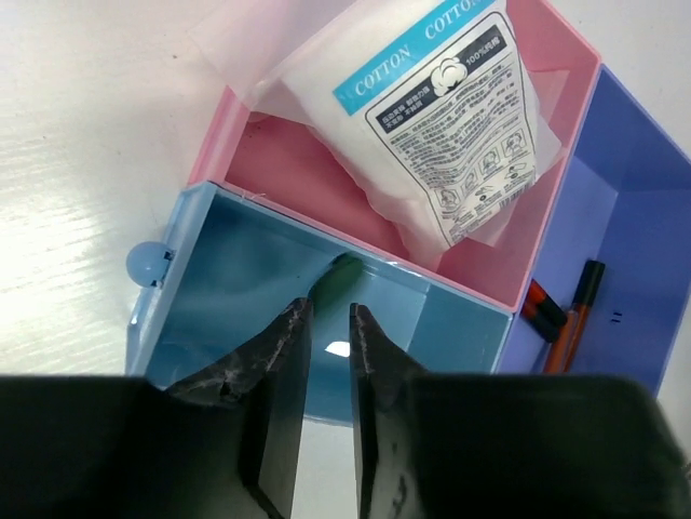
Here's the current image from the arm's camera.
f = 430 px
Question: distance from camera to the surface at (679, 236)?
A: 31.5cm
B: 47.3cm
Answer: A: 31.5cm

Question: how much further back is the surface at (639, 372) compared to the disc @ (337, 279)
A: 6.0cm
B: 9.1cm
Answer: A: 6.0cm

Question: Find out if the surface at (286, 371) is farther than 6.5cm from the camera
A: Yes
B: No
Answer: A: Yes

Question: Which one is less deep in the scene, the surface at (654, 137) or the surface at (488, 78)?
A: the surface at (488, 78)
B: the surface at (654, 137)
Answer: A: the surface at (488, 78)

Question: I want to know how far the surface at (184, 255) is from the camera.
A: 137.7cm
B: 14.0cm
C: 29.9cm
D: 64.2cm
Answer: B: 14.0cm

